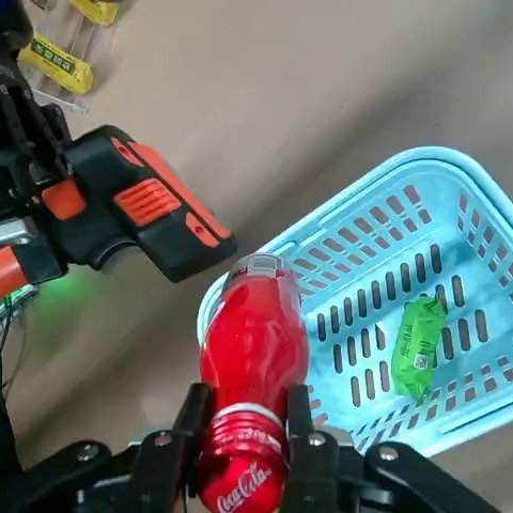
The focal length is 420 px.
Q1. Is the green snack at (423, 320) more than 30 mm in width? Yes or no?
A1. Yes.

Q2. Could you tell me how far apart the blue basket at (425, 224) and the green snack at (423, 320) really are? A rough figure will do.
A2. Approximately 117 mm.

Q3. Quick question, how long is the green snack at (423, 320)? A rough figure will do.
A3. Approximately 118 mm.

